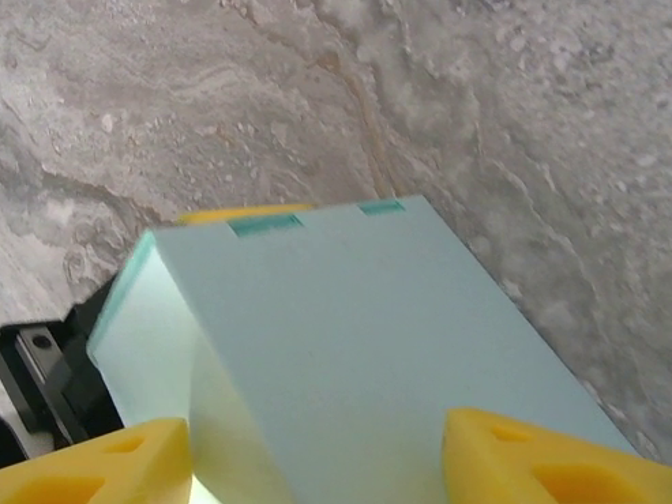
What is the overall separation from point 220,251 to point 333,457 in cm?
4.1

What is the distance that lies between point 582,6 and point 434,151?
55 mm

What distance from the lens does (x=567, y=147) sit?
143 mm

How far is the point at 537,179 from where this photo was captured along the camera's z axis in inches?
5.88

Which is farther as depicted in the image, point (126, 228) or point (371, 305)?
point (126, 228)

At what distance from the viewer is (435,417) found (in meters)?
0.101

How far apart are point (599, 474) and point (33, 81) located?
36.5 cm

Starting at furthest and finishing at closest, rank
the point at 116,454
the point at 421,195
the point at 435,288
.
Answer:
the point at 421,195
the point at 435,288
the point at 116,454

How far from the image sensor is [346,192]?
7.43 inches

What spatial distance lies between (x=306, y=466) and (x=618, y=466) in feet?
0.139

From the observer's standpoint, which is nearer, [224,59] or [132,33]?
[224,59]

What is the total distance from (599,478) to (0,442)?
124 mm

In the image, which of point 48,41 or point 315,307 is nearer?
point 315,307

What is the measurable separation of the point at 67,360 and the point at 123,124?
165 mm

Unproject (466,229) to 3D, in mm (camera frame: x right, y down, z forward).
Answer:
(40, -7, 164)

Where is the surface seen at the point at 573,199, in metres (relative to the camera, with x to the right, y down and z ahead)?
(0.063, -0.014, 0.145)

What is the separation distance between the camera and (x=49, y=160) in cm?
32.3

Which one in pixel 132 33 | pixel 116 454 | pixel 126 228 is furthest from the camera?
pixel 126 228

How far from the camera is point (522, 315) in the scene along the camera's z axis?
6.18 inches

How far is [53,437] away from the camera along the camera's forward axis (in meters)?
0.148

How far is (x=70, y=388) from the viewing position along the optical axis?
0.448 ft

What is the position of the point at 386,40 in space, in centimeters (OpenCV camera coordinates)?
(1.6, -6.9, 17.1)

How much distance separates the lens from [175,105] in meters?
0.241
